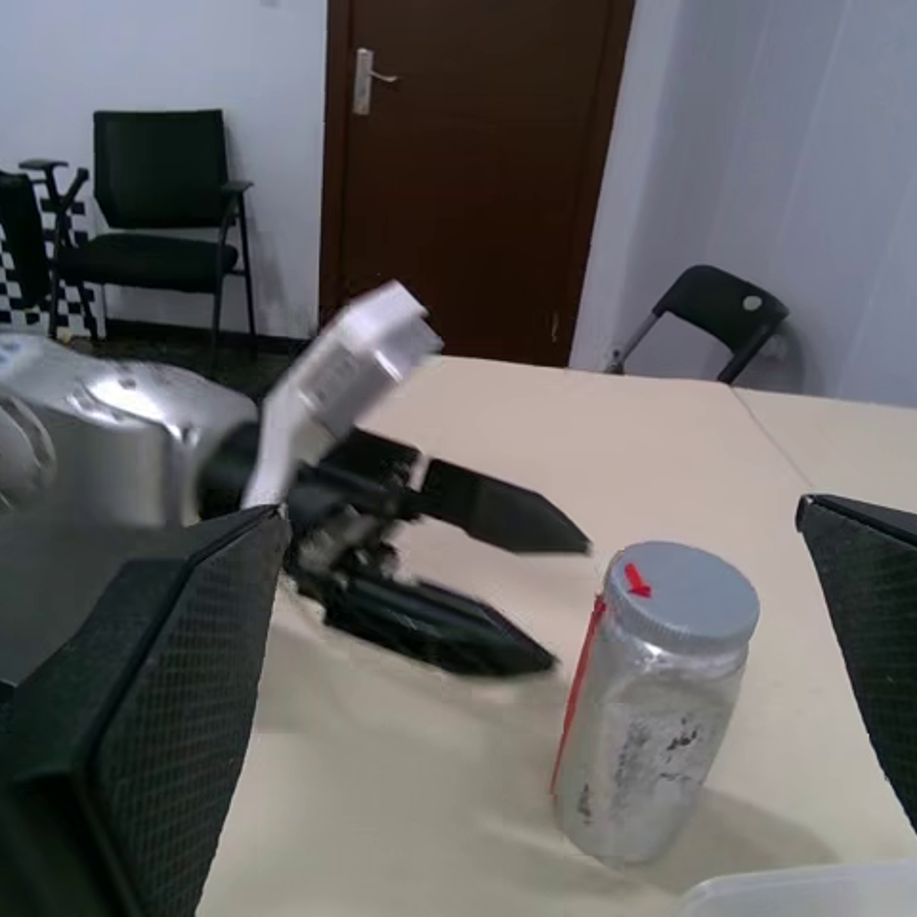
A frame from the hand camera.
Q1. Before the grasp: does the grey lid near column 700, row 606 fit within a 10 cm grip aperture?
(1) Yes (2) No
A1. (1)

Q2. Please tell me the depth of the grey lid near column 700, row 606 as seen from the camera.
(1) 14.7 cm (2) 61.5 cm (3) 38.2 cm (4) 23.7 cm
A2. (4)

